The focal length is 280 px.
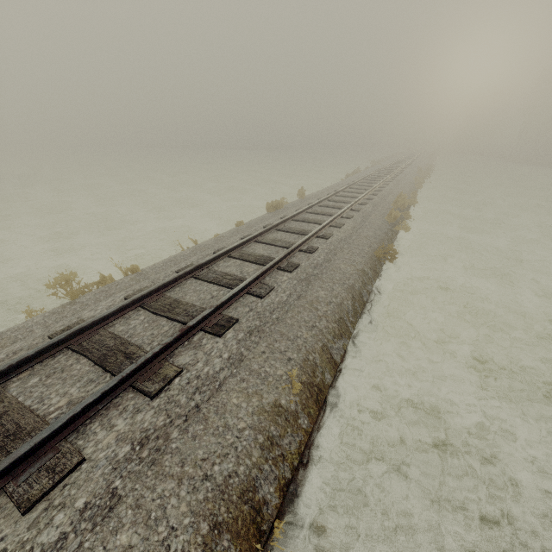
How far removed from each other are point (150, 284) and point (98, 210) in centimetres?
1384

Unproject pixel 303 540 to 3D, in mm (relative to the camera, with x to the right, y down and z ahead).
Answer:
(313, 3049, 3184)

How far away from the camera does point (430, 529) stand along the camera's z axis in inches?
133

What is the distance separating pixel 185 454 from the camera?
3.15 meters

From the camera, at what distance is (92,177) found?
26.8 metres

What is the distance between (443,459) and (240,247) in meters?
6.51

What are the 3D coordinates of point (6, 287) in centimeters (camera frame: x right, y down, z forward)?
(-812, 35, 831)

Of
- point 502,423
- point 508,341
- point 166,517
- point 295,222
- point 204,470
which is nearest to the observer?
point 166,517

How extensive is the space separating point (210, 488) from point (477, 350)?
6425 millimetres

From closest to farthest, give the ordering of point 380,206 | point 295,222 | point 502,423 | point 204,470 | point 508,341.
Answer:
point 204,470 → point 502,423 → point 508,341 → point 295,222 → point 380,206

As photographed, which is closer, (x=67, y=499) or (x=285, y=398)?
(x=67, y=499)

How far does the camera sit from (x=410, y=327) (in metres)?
7.13

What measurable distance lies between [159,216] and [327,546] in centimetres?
1622

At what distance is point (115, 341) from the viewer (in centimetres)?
452

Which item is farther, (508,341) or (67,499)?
(508,341)

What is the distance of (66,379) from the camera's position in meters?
3.89

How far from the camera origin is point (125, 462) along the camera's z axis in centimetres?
297

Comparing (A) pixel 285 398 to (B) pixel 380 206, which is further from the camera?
(B) pixel 380 206

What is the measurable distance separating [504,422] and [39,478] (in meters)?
6.61

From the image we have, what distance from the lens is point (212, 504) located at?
276 centimetres

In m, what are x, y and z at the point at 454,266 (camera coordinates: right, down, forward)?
(6.73, -0.34, 10.43)
